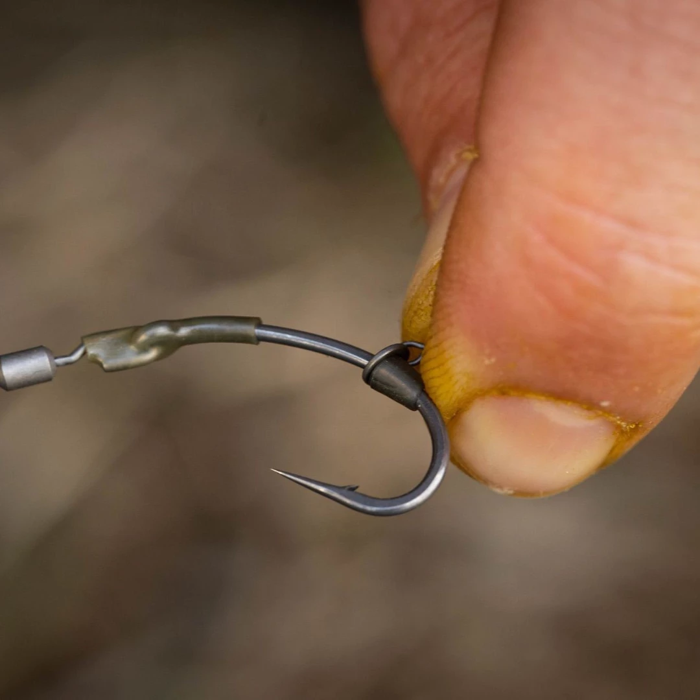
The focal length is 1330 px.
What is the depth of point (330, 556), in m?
0.113
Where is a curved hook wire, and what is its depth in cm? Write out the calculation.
Pixel: (420, 406)
Edges: (301, 330), (417, 507)
Size in the image = sqrt((417 - 301)**2 + (507 - 330)**2) = 212 px
True size ~ 1.4 cm
Distance from the camera = focal length * true size / size in the image = 1330 * 1.4 / 212 = 8.8 cm
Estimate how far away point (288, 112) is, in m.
0.127
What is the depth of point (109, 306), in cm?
11.9
